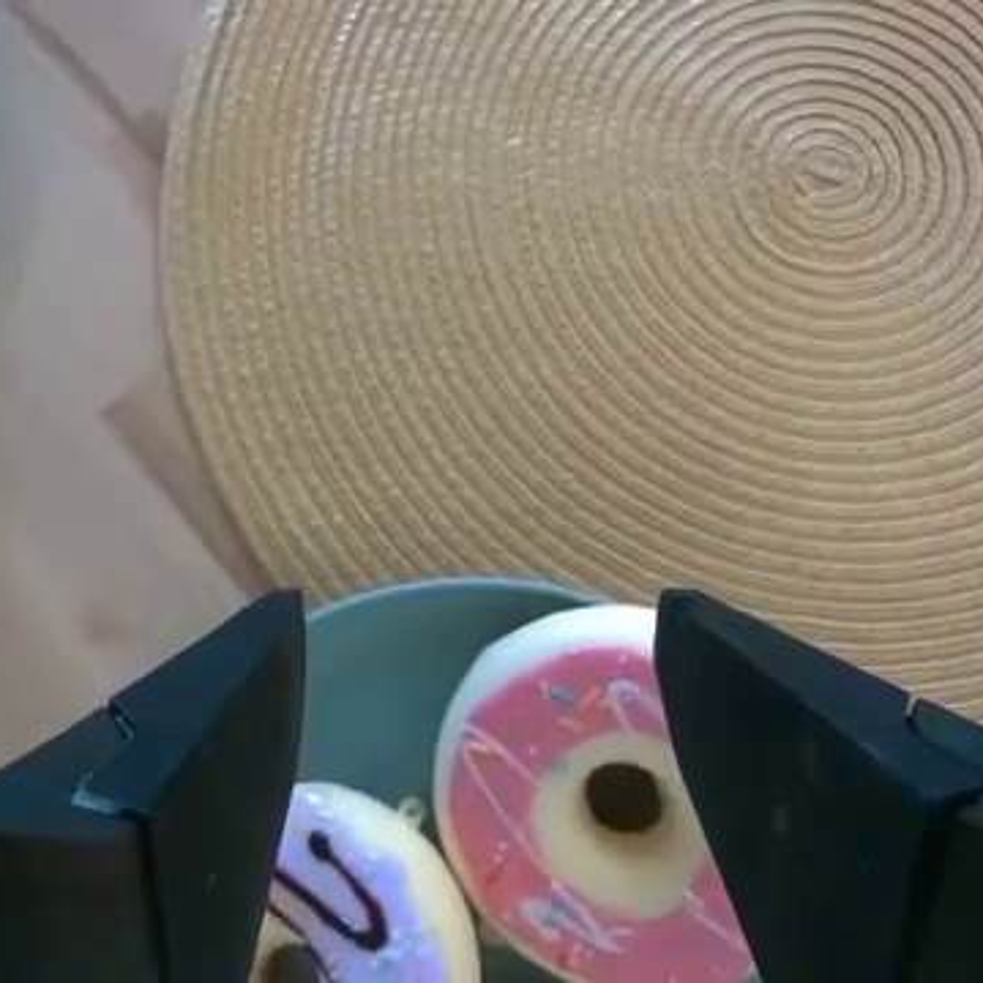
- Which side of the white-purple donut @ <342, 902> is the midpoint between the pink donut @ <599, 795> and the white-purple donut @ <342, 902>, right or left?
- right
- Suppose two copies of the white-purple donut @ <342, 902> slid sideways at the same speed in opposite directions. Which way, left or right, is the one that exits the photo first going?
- left
